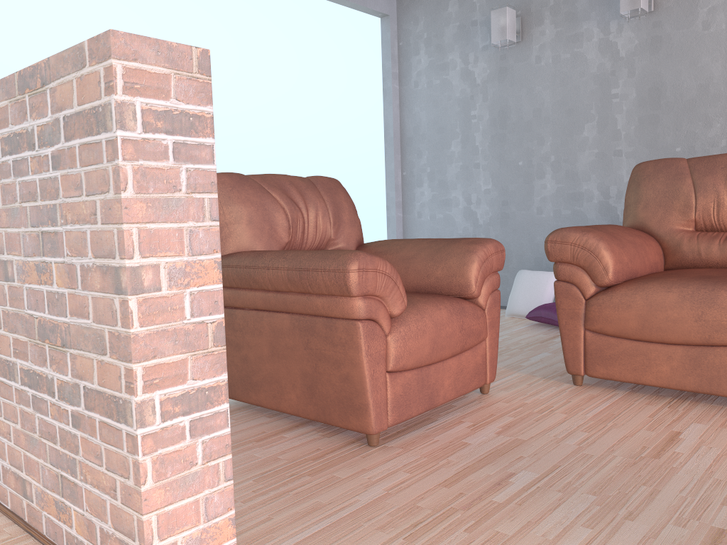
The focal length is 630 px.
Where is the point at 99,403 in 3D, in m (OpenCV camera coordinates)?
(-0.51, 0.25, 1.21)

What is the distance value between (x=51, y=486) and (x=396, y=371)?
1.03 m

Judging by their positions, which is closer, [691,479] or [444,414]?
[691,479]

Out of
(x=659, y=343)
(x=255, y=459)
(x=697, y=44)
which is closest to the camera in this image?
(x=255, y=459)

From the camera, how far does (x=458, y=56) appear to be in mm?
4787

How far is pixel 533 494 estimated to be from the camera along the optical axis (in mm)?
1618

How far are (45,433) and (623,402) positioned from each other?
1.95 meters

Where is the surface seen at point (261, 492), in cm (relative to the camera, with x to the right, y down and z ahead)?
(-27, 59, 169)

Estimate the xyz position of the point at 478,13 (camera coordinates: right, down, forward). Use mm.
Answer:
(851, -1914, 4644)

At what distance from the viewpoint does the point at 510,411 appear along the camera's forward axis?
90.7 inches

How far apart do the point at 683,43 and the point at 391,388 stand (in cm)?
308

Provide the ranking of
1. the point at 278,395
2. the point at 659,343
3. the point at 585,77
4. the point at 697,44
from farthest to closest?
the point at 585,77
the point at 697,44
the point at 659,343
the point at 278,395

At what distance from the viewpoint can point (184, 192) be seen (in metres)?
1.17

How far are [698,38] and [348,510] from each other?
3.54 metres

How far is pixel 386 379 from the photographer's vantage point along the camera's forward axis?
6.55 feet

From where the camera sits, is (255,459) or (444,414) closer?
(255,459)

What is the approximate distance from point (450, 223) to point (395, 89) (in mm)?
1200

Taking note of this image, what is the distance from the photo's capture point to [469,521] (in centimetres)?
149

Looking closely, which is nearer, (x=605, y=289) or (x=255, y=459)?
(x=255, y=459)

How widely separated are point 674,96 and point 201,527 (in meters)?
3.75

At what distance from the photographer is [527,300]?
423cm

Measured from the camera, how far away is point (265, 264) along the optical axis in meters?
2.07

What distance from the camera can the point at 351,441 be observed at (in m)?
2.05
